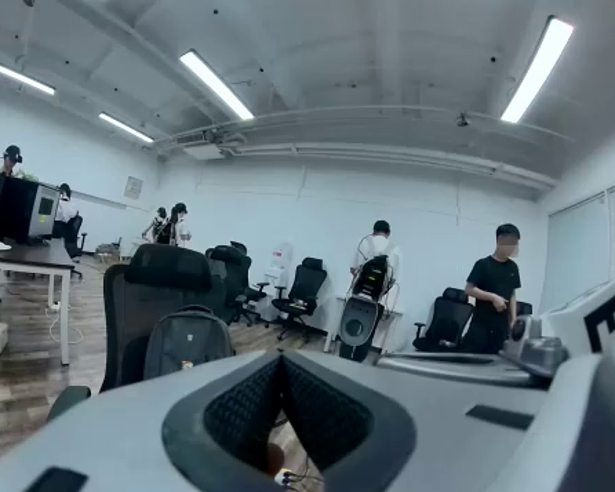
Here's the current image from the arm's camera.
How big is the depth gap between the surface at (235, 222) and the surface at (386, 250) (meters)? Answer in JSON.
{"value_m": 1.85}

How big is the depth gap between the surface at (261, 183) and the surface at (465, 258) (meters)? Answer in JSON.
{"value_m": 1.27}

How big is the depth gap between the surface at (175, 174) and the surface at (144, 75) (meters)? Answer in JSON.
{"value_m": 2.73}

Camera-to-surface at (386, 75) range (meters)? Answer in JSON.
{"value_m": 2.59}

How distant is the surface at (144, 75) from the surface at (235, 222) (meters)? Answer in JSON.
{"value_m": 3.44}

how far is it the surface at (465, 258) to the surface at (175, 174)
(in meters) Answer in JSON.
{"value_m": 6.98}

How far is the surface at (386, 250) away from the surface at (261, 183) (meters)? Answer in JSON.
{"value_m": 2.89}

